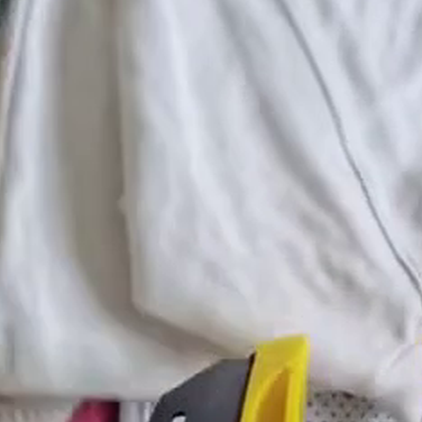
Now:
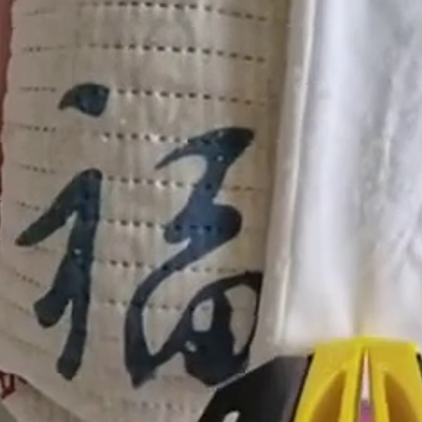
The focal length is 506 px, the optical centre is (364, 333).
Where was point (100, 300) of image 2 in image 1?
out of view
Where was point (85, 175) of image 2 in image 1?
out of view
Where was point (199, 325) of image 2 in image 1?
out of view
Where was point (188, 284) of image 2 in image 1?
out of view
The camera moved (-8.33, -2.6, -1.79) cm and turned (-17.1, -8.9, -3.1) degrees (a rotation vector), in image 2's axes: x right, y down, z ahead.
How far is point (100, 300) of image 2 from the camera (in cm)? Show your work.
Same point in image 1: out of view, so can't triangulate
Estimated depth ≈ 14.8 cm
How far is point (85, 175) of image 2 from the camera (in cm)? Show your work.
Same point in image 1: out of view, so can't triangulate
Estimated depth ≈ 13.4 cm
